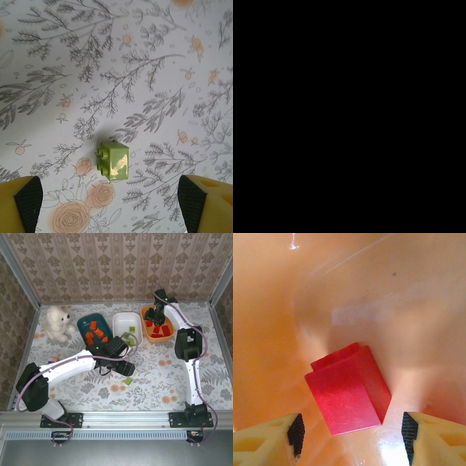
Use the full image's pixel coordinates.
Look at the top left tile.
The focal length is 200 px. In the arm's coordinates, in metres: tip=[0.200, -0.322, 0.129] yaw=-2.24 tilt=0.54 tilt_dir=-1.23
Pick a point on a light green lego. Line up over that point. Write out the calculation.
Light green lego: pixel (113, 161)
Going straight down, the gripper lands at: (75, 146)
Offset right in the picture ≈ 0.030 m
Offset up in the picture ≈ -0.011 m
Picture right, in the arm's axes = (cos(yaw), sin(yaw)) = (cos(-2.24), sin(-2.24)) = (-0.620, -0.784)
Picture up, in the arm's axes = (-sin(yaw), cos(yaw)) = (0.784, -0.620)
Move = offset right · picture right + offset up · picture up = 0.030 · (-0.620, -0.784) + (-0.011) · (0.784, -0.620) = (-0.027, -0.017) m
Target = tip + move = (0.200, -0.322) + (-0.027, -0.017) = (0.173, -0.339) m
Length of the move = √((-0.027)² + (-0.017)²) = 0.032 m
Lined up before the move (within 0.02 m)? 0.032 ≥ 0.02, so no
